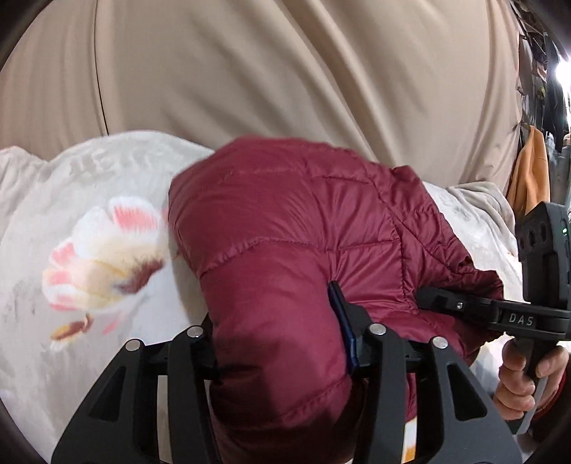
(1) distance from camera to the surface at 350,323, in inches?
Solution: It's about 3.2 inches away.
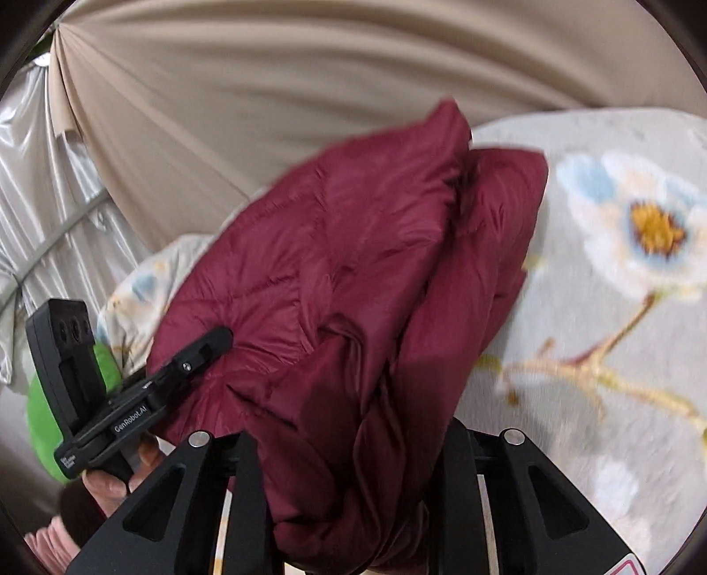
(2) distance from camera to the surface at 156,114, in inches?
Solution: It's about 13.9 inches away.
